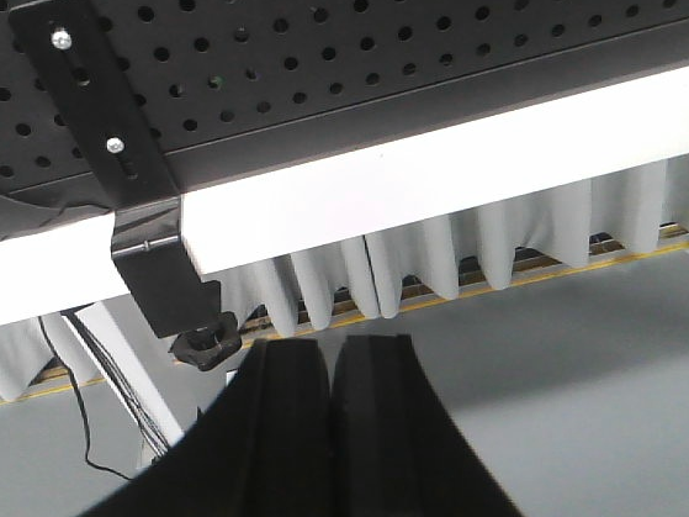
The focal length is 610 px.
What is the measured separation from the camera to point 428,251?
4.139 ft

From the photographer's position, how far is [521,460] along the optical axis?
1071 mm

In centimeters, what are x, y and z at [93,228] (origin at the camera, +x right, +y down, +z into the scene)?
(-11.7, -1.4, 28.1)

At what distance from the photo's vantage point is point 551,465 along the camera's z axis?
1.06 metres

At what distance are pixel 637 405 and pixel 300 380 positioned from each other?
1164 mm

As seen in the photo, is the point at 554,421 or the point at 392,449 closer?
the point at 392,449

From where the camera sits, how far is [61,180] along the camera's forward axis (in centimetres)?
27.3

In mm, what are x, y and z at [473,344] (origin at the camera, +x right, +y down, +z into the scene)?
(266, 177, 1269)

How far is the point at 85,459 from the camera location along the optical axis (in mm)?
1220

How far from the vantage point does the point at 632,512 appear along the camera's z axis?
975 mm

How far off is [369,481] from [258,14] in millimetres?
209

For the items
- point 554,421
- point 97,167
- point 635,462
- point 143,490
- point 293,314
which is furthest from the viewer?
point 293,314

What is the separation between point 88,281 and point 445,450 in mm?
233

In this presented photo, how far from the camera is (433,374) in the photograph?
4.046 feet

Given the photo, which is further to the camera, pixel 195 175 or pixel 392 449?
pixel 195 175

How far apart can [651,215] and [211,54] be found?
4.055ft

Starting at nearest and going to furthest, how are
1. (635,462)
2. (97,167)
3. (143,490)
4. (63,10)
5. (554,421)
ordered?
(143,490) → (63,10) → (97,167) → (635,462) → (554,421)

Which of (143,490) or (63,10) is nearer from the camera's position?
(143,490)

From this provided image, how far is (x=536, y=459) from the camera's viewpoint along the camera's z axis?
106.8cm

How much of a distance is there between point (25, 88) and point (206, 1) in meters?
0.08

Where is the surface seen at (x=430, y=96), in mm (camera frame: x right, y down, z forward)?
(40, -74, 276)

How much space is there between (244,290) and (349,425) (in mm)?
1270

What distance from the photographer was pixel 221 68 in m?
0.25
